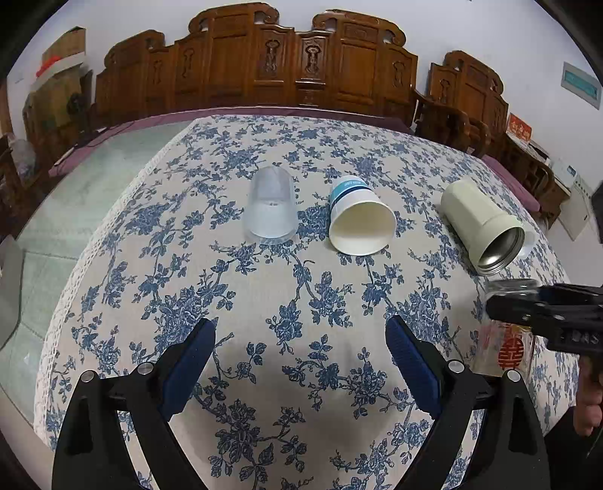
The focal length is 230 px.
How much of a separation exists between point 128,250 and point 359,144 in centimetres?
49.3

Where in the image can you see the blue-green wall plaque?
(580, 85)

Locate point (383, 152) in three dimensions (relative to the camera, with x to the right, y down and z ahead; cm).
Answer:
(18.4, -23.4, 46.2)

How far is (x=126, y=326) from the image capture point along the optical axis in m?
0.171

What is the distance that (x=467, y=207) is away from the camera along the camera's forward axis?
25.3cm

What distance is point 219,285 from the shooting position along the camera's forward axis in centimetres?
21.6

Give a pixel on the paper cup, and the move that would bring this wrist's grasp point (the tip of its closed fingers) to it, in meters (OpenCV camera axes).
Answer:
(359,221), offset (0.059, -0.071, 0.098)

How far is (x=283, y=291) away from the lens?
218mm

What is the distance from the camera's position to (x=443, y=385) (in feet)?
0.205

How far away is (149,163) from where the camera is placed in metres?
0.369

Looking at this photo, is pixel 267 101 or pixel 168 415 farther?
pixel 267 101

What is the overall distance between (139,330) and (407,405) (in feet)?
0.820

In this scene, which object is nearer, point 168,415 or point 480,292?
point 168,415

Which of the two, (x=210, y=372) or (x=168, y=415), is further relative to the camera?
(x=210, y=372)

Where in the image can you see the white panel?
(576, 188)

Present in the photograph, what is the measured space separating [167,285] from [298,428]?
18.2 centimetres

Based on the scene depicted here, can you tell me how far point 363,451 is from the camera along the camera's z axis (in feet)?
0.418

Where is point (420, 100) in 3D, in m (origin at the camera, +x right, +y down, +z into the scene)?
(0.618, -0.814, 0.887)

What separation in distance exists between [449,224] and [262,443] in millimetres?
380

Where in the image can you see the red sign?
(519, 130)

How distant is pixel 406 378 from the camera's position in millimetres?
88
